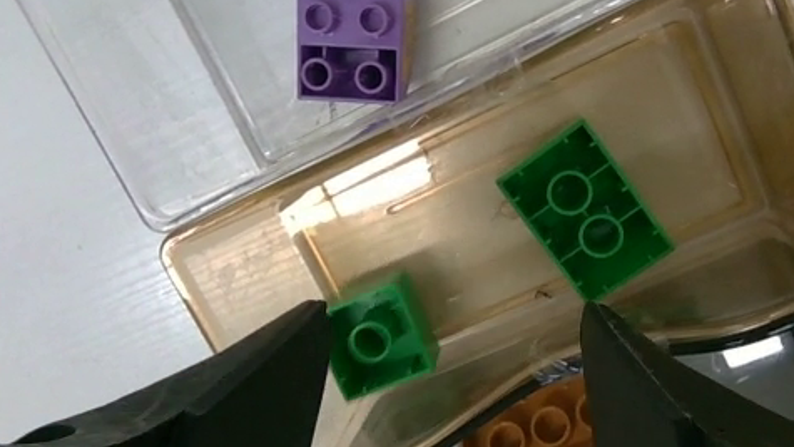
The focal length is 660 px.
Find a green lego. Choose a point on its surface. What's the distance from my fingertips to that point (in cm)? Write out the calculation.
Where the fingertips would meet: pixel (452, 319), depth ≈ 14.9 cm
Green lego: pixel (572, 196), depth ≈ 19.5 cm
Ahead = object depth − fingertip depth = 19.5 − 14.9 = 4.6 cm
Right of the fingertips ≈ 3.4 cm
Down from the fingertips ≈ -3.0 cm
Distance = √(ahead² + right² + down²) = √(4.6² + 3.4² + (-3.0)²) = 6.5 cm
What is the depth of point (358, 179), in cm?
22.3
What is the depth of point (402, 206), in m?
0.224
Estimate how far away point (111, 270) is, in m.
0.240
